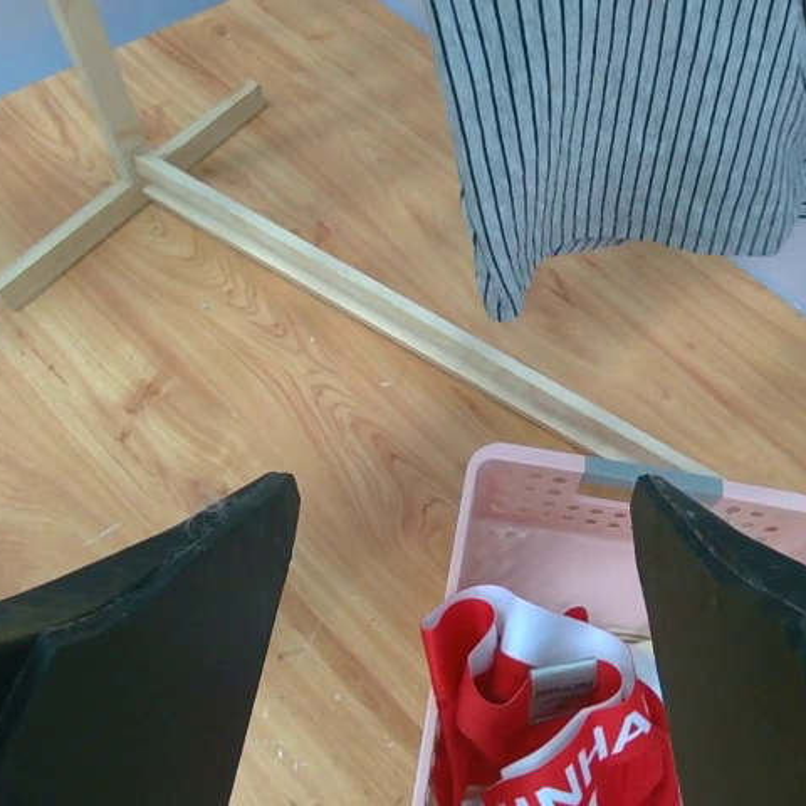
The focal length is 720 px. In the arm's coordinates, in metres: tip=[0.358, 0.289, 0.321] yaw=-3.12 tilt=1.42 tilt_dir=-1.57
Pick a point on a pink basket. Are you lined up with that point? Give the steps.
Pink basket: pixel (536, 531)
Spot straight below the gripper: (415, 713)
Error right in the image ≈ 0.071 m
Error up in the image ≈ 0.110 m
Image right, in the arm's axes = (cos(yaw), sin(yaw)) = (cos(-3.12), sin(-3.12)) = (-1.000, -0.022)
Image up, in the arm's axes = (-sin(yaw), cos(yaw)) = (0.022, -1.000)
Move = error right · image right + error up · image up = 0.071 · (-1.000, -0.022) + 0.110 · (0.022, -1.000) = (-0.069, -0.112) m
Goal = tip + move = (0.358, 0.289) + (-0.069, -0.112) = (0.289, 0.177) m
Distance to move = √((-0.069)² + (-0.112)²) = 0.132 m
Lined up (within 0.02 m)? 0.132 ≥ 0.02, so no
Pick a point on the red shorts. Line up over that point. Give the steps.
Red shorts: pixel (551, 739)
Spot straight below the gripper: (415, 713)
Error right in the image ≈ 0.054 m
Error up in the image ≈ -0.025 m
Image right, in the arm's axes = (cos(yaw), sin(yaw)) = (cos(-3.12), sin(-3.12)) = (-1.000, -0.022)
Image up, in the arm's axes = (-sin(yaw), cos(yaw)) = (0.022, -1.000)
Move = error right · image right + error up · image up = 0.054 · (-1.000, -0.022) + (-0.025) · (0.022, -1.000) = (-0.055, 0.024) m
Goal = tip + move = (0.358, 0.289) + (-0.055, 0.024) = (0.303, 0.313) m
Distance to move = √((-0.055)² + 0.024²) = 0.060 m
Lined up before the move (within 0.02 m)? 0.060 ≥ 0.02, so no
